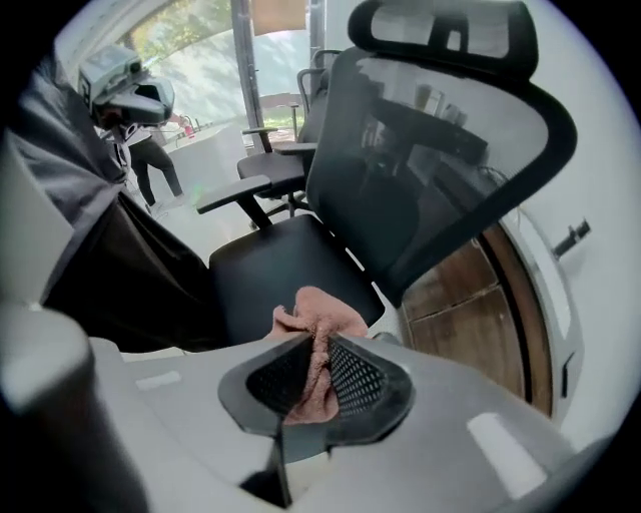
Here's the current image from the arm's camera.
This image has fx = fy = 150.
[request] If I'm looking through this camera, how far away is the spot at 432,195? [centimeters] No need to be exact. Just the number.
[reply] 22
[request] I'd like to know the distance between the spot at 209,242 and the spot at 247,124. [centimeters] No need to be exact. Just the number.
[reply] 178
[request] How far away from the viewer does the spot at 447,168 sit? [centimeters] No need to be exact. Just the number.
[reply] 18
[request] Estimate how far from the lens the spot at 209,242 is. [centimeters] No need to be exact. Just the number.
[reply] 107
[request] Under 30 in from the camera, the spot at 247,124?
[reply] no
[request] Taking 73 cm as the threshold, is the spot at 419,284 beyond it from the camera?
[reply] no
